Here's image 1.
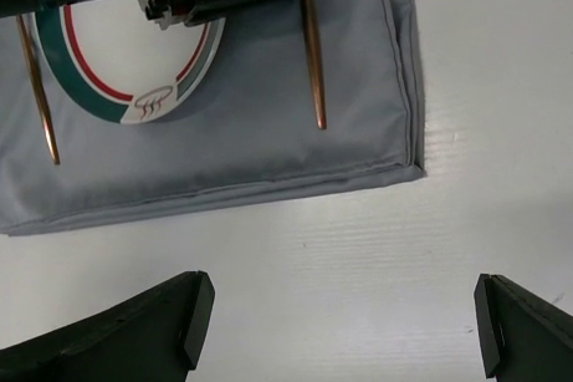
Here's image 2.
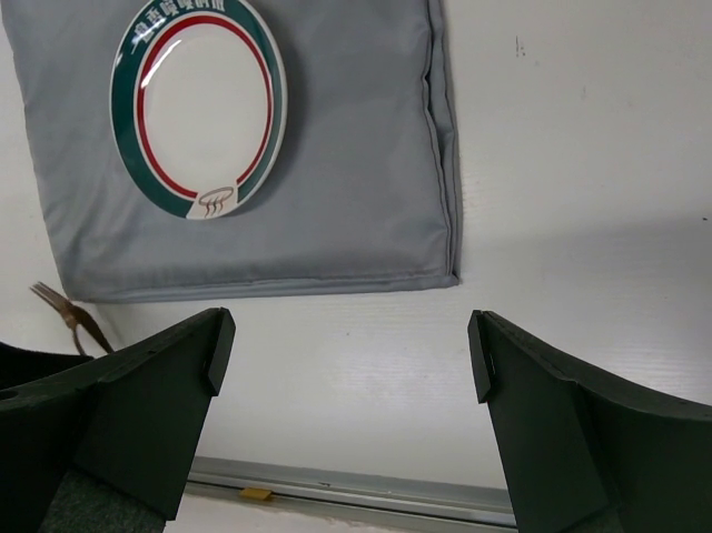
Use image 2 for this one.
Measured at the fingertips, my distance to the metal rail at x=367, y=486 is 319 millimeters.
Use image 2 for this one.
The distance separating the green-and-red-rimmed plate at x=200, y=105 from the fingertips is 333 millimeters.
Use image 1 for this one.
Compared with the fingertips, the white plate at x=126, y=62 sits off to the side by 195 millimeters to the left.
